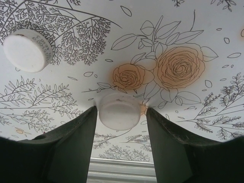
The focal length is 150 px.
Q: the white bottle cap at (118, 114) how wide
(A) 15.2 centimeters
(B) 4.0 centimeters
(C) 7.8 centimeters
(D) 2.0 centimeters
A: B
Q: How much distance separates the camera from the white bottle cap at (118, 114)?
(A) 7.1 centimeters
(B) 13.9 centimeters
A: B
